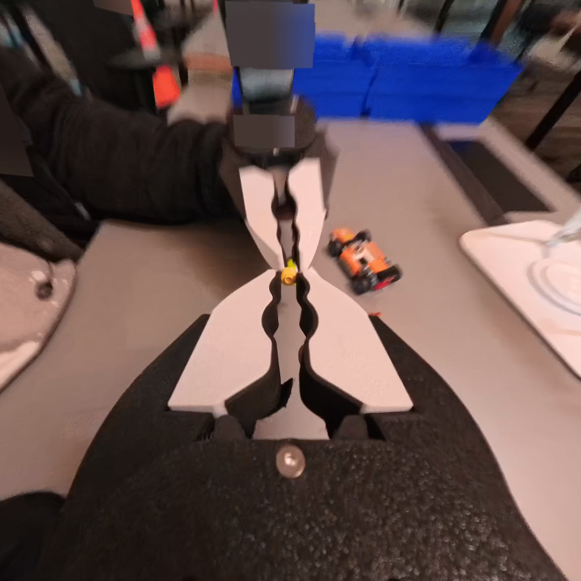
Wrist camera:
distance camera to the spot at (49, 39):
112 in
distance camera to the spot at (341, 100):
21 in
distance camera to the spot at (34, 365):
9 in
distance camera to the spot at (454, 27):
145 in
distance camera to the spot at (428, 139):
21 in
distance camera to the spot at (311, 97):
21 in
